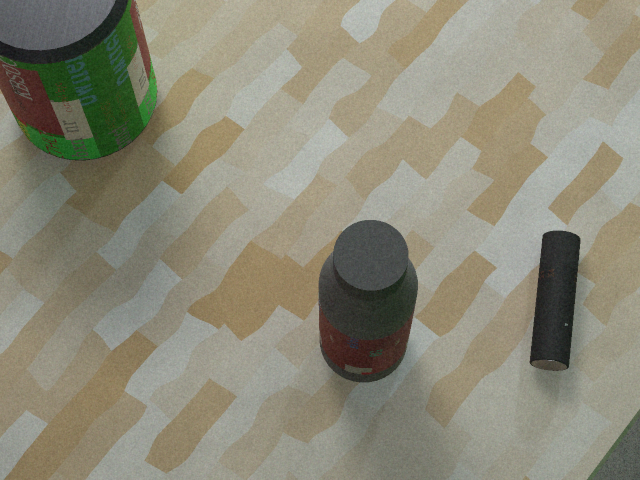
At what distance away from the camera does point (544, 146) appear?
2.227 feet

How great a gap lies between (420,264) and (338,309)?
11.1 centimetres

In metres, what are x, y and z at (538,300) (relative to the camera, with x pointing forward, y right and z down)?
(0.636, 0.104, 0.029)

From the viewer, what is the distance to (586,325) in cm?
64.5

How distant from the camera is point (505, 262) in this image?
65.7 cm

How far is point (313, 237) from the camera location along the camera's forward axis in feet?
2.17

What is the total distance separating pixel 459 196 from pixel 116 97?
176 millimetres

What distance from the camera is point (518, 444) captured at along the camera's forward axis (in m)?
0.62

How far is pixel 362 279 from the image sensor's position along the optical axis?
52.9 cm

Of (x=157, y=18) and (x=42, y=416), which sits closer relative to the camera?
(x=42, y=416)

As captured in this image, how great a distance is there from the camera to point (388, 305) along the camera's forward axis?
21.57 inches

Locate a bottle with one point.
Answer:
(366, 302)

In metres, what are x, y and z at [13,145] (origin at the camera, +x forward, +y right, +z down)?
(0.680, -0.155, -0.048)

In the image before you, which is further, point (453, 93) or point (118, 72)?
point (453, 93)

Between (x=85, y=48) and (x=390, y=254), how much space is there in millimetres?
163

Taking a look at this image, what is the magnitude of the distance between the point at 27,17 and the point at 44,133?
8.1 centimetres

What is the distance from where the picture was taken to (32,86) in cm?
60.0
